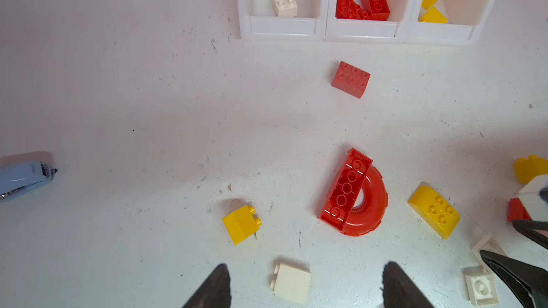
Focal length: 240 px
1. Measured from the yellow lego seen at (427, 203), is the yellow brick seen at (432, 17) up or down in the camera frame?
Up
2. Which way along the image's horizontal axis does the white lego seen at (290, 284) need to go to meet the yellow brick seen at (432, 17)? Reply with left or right.
Right
3. With the yellow lego seen at (427, 203) as reference, answer right or left: where is the white lego seen at (290, 284) in the image?
Left
4. Is the yellow lego seen at (427, 203) more than 3 in wide? Reply YES or NO.
NO
